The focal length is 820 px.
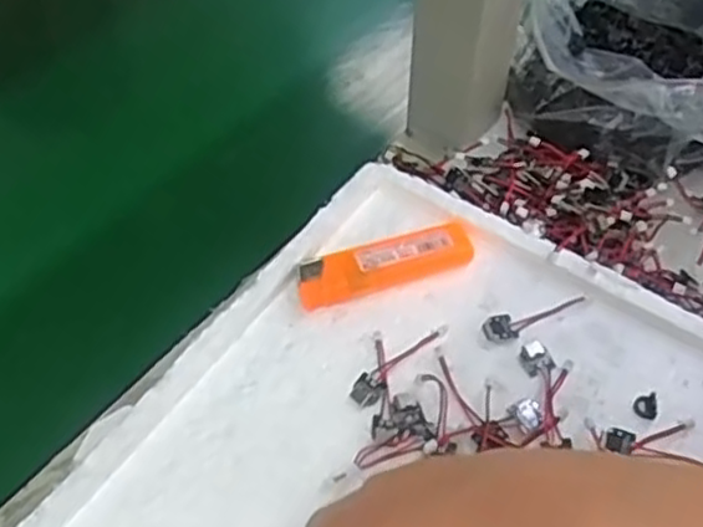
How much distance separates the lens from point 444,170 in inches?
16.89

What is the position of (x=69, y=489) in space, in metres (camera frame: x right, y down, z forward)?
(-0.105, 0.084, 0.311)

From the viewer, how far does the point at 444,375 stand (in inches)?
13.38

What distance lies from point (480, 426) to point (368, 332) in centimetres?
6.4

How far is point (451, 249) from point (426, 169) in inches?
2.87

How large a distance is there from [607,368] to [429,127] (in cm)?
17.2

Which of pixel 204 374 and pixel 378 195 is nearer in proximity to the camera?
pixel 204 374

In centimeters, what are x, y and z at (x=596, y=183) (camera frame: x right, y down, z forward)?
(12.5, -4.1, 41.2)

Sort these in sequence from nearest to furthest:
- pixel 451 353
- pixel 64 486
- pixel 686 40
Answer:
pixel 64 486 → pixel 451 353 → pixel 686 40

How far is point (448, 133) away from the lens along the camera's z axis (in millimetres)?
448

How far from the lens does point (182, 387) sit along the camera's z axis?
33.7 cm

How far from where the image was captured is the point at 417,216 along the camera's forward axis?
390 mm

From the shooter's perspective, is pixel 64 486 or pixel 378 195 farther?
pixel 378 195

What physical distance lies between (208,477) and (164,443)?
0.89 inches

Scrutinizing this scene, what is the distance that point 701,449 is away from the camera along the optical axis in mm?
316

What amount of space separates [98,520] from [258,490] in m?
0.059

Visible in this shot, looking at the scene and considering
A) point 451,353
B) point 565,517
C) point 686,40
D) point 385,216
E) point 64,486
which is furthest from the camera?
point 686,40

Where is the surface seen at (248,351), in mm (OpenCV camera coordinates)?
(-44, 37, 349)

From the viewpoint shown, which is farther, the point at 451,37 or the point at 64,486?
the point at 451,37

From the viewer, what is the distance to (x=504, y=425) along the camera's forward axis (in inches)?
12.76

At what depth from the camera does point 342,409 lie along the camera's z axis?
13.15 inches

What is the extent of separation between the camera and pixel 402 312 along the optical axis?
360 mm
